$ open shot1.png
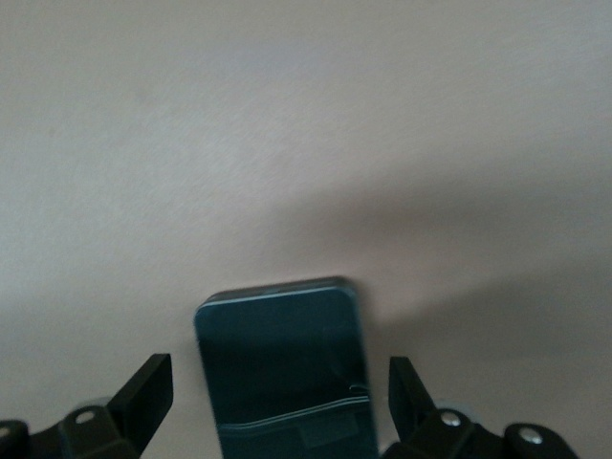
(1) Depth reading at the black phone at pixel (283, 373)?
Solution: 0.160 meters
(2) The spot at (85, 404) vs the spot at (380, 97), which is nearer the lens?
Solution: The spot at (380, 97)
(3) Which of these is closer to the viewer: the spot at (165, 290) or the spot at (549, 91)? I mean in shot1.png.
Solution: The spot at (549, 91)
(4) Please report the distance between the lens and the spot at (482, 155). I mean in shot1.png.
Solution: 0.155 meters
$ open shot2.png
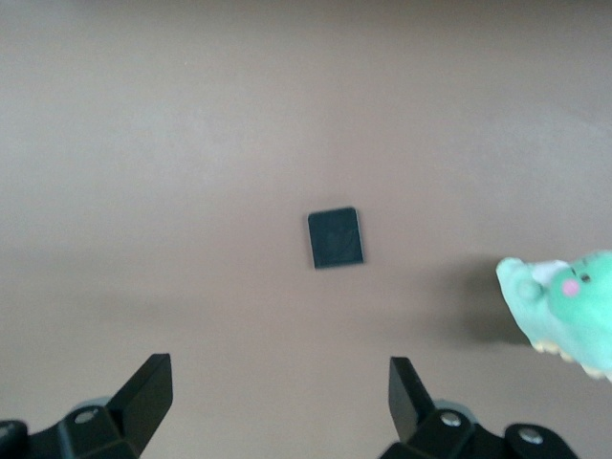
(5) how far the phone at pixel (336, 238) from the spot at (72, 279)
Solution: 0.422 meters
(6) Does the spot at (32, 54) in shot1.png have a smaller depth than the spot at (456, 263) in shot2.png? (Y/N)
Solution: Y
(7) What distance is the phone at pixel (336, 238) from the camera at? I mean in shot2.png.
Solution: 0.543 meters
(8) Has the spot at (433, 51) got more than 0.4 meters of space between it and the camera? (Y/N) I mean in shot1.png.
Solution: N
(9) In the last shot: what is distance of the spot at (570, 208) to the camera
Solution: 0.512 meters
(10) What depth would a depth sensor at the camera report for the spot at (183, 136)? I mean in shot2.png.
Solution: 0.549 meters
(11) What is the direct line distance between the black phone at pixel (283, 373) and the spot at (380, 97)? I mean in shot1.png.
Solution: 0.126 meters
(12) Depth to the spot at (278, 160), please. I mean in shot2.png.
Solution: 0.541 meters
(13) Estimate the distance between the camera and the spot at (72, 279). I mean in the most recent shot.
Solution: 0.581 meters
